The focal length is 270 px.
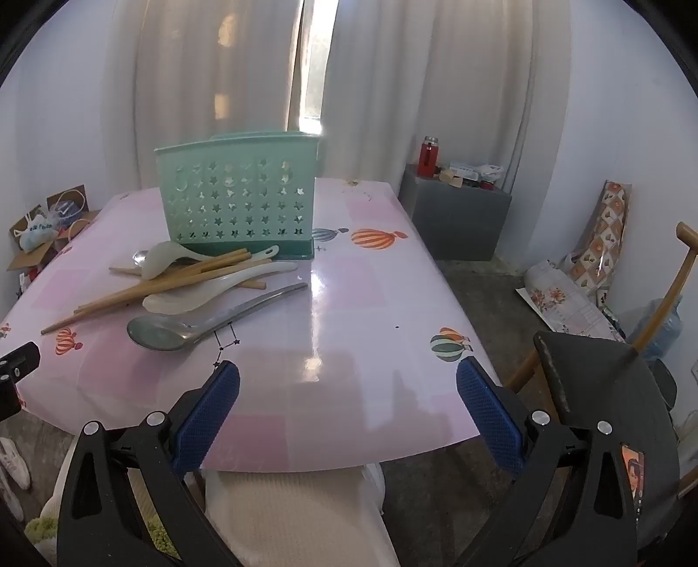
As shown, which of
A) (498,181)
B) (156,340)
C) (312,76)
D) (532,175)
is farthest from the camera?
(498,181)

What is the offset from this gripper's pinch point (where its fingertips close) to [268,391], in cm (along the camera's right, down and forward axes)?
(-5.6, 3.6, 4.2)

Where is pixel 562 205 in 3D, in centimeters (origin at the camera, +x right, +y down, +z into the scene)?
(111.8, -42.4, 100.7)

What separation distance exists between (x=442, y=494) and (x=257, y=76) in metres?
1.556

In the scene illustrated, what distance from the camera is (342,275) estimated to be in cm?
29.2

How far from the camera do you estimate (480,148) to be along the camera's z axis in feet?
3.949

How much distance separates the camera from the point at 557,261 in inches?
48.10

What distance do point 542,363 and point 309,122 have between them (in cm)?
119.9

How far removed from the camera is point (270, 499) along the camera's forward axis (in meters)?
0.118

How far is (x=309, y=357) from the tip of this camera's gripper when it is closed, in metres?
0.079

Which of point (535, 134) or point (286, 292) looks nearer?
point (286, 292)

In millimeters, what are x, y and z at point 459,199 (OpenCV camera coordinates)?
(501, -391, 1070)

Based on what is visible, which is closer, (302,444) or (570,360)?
(302,444)

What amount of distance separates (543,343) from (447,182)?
0.926 metres

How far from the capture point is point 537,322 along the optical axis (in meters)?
0.950

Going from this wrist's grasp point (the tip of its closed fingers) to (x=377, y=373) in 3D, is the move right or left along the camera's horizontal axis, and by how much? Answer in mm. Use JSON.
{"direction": "right", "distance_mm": 22}

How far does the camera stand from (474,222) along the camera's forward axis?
1.154 metres

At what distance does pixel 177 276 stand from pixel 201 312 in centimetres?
5.6

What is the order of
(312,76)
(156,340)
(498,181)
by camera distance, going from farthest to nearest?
(498,181) → (312,76) → (156,340)

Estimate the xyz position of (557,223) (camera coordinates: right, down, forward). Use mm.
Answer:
(1125, -340, 1070)

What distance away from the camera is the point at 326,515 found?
0.395 ft

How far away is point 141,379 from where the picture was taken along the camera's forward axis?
0.156 meters

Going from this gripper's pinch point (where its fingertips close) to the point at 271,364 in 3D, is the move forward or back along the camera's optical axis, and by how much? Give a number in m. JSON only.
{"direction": "forward", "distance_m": 0.061}

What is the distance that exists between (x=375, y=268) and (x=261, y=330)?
151mm

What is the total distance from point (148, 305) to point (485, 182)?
1.378 metres

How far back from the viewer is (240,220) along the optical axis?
0.873ft
